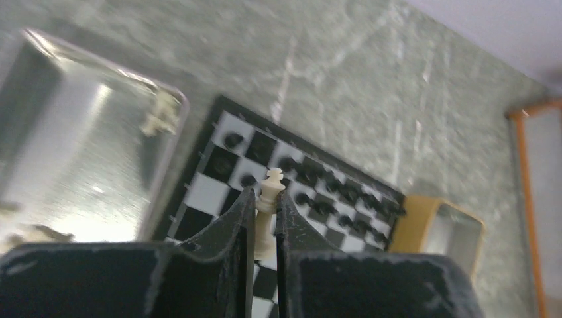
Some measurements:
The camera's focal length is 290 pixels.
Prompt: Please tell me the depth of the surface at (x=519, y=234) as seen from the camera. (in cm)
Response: It's about 53.7 cm away.

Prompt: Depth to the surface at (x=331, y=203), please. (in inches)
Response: Close to 12.9 in.

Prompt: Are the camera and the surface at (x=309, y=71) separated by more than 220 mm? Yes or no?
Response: Yes

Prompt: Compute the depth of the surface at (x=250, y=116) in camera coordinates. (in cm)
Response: Approximately 28.7 cm.

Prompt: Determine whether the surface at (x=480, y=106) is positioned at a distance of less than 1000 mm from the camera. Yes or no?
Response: Yes

